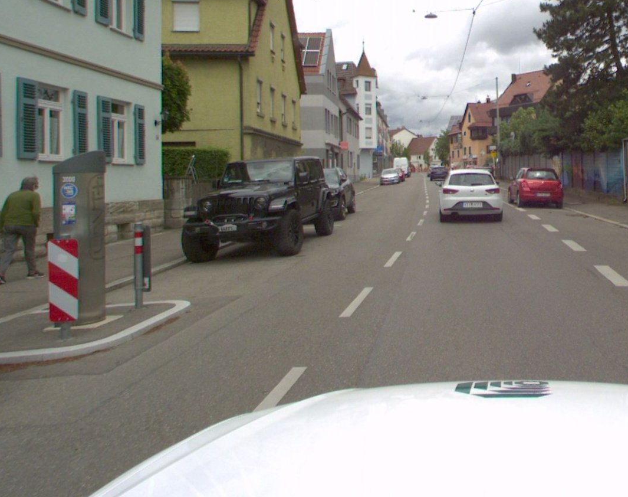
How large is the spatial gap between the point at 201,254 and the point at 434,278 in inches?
204

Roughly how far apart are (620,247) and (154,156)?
11.7 meters

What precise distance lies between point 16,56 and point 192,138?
1235 cm

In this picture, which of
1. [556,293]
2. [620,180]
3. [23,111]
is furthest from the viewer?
[620,180]

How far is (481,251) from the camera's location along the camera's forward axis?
9.91m

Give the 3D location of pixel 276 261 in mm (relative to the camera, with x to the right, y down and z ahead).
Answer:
(-538, 209, 10872)

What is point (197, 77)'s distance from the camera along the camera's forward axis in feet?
77.9

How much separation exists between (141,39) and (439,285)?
11.1 metres

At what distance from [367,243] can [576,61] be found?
43.5ft

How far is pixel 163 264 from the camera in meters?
11.4

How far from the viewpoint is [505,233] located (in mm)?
12456

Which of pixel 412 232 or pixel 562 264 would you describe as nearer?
pixel 562 264

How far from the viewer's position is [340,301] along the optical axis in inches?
271

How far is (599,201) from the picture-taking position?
20407 millimetres

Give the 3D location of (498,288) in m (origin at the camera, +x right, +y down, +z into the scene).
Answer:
(2.30, 0.54, 7.03)

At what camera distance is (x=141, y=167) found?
51.5 feet

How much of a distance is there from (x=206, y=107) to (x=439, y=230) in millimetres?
13426

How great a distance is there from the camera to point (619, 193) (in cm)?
1927

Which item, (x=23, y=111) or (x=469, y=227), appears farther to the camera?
(x=469, y=227)

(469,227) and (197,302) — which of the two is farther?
(469,227)

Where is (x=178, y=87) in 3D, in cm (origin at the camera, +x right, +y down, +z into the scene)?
(-369, -465, 1814)

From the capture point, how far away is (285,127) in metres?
29.5

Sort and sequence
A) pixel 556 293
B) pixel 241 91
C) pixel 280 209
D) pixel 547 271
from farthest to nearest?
1. pixel 241 91
2. pixel 280 209
3. pixel 547 271
4. pixel 556 293
